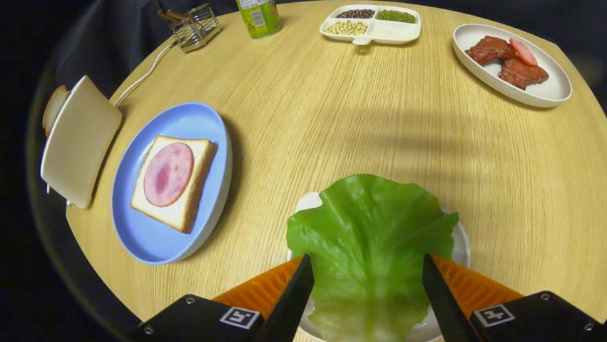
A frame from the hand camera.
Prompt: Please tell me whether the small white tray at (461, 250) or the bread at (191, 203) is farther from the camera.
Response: bread

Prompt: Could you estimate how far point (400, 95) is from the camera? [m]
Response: 0.229

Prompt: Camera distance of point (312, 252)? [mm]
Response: 147

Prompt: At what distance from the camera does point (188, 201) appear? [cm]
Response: 20.4

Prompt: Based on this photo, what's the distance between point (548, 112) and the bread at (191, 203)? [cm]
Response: 42.5

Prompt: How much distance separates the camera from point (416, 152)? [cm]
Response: 19.4

